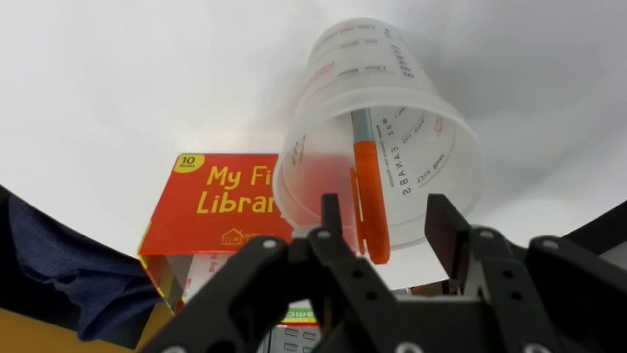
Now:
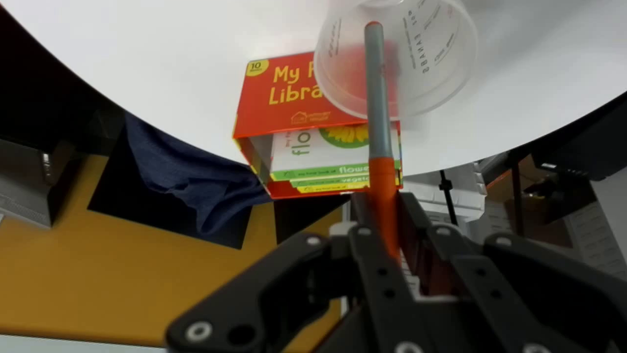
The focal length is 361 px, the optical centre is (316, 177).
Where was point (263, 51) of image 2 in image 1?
[200, 143]
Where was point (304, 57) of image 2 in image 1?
[250, 158]
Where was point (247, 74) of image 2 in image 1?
[175, 169]
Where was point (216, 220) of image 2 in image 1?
[106, 323]
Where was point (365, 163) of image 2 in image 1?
hidden
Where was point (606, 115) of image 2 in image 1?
hidden
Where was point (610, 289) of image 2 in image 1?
on the gripper
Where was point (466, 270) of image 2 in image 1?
on the gripper
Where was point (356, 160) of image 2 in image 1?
hidden
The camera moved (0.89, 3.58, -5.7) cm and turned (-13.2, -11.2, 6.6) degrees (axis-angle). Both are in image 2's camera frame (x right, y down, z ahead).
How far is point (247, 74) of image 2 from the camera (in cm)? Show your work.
In image 1: (175, 169)
Lens distortion: small
With the camera's turn undone = (175, 169) rotated by (13.2, 11.2, -6.6) degrees = (244, 99)
Shift in y = 99 - 74 = 25 px
Pixels from centre = 99 - 177 = -78 px
Depth = (focal length · move down - pixels from centre · move ahead) / shift = (361 · 3.58 - (-78) · (-5.7)) / 25 = (1292.38 - 444.6) / 25 = 847.78 / 25 = 33.9 cm
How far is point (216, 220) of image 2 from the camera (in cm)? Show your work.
In image 1: (106, 323)
Lens distortion: small
With the camera's turn undone = (106, 323) rotated by (13.2, 11.2, -6.6) degrees = (212, 241)
Shift in y = 241 - 220 = 21 px
Pixels from centre = 241 - 177 = 64 px
Depth = (focal length · move down - pixels from centre · move ahead) / shift = (361 · 3.58 - 64 · (-5.7)) / 21 = (1292.38 - (-364.8)) / 21 = 1657.18 / 21 = 78.9 cm
